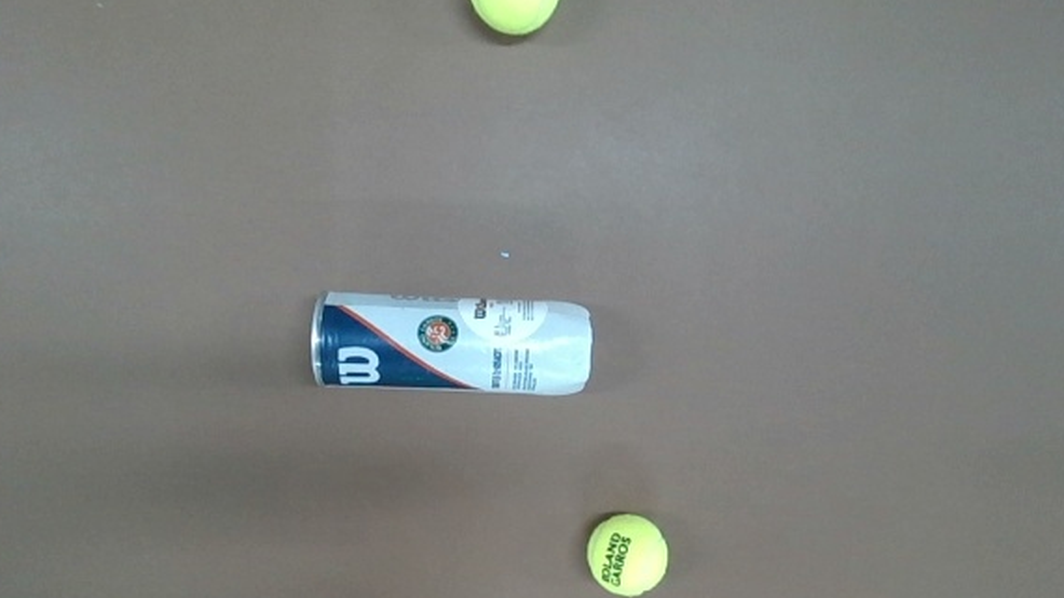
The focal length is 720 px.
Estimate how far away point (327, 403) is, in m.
0.622
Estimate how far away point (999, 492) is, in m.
0.654
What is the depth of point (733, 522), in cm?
65.3
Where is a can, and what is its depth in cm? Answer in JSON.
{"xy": [528, 347], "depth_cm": 54.6}
